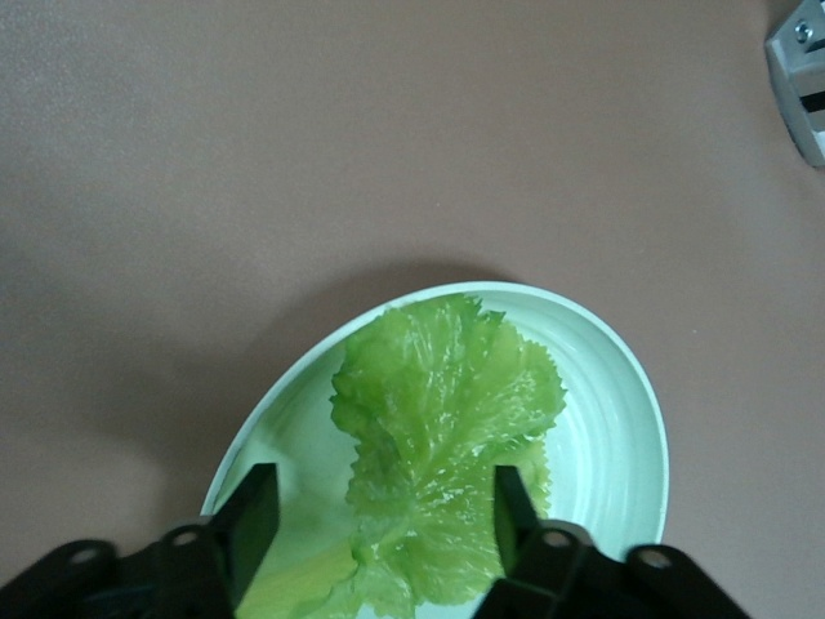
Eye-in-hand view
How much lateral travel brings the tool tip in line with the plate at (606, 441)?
3.8 inches right
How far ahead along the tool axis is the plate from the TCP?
about 2.4 inches
